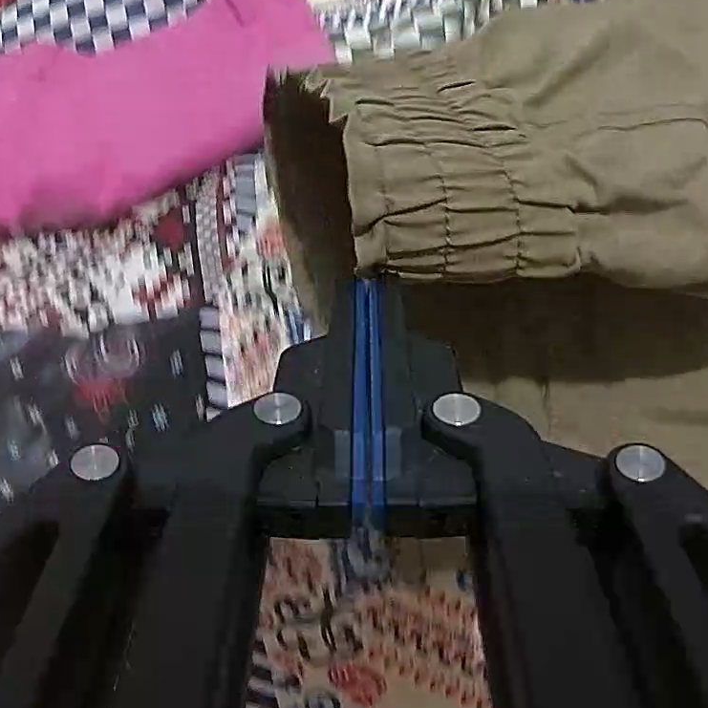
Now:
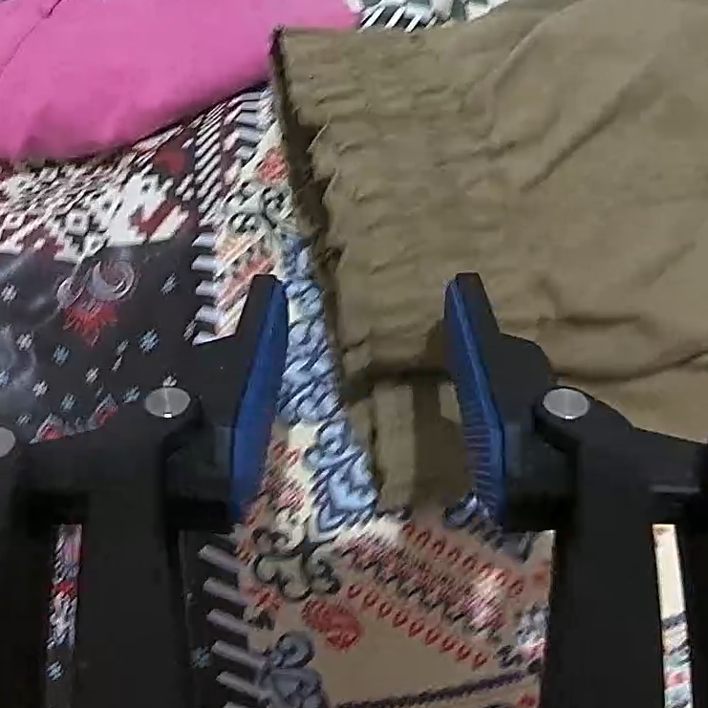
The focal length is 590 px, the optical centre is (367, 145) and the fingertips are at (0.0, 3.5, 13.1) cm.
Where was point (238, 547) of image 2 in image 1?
[263, 617]
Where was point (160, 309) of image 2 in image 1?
[169, 385]
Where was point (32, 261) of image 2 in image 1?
[38, 336]
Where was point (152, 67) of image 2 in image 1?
[145, 130]
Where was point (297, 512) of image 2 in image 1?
[317, 581]
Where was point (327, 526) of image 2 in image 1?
[345, 592]
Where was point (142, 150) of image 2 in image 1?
[141, 220]
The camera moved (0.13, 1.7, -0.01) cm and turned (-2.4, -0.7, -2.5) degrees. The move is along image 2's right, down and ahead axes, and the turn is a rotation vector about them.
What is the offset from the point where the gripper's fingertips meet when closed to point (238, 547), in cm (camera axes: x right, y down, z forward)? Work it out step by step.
Match in image 1: (263, 617)
Lens distortion: too large to triangulate
Depth: about 13.7 cm
Right of the camera: about -3.7 cm
Down from the camera: about 11.5 cm
Offset = (right, down, depth) - fingertips = (-3.7, 11.5, 13.7) - (0.0, 3.5, 13.1) = (-3.7, 8.0, 0.6) cm
Between the fingers? no
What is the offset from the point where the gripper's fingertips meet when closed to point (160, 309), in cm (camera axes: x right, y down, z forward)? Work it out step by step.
Match in image 1: (169, 385)
Lens distortion: too large to triangulate
Depth: about 19.8 cm
Right of the camera: about -7.5 cm
Down from the camera: about 5.9 cm
Offset = (right, down, depth) - fingertips = (-7.5, 5.9, 19.8) - (0.0, 3.5, 13.1) = (-7.5, 2.4, 6.7) cm
Between the fingers? no
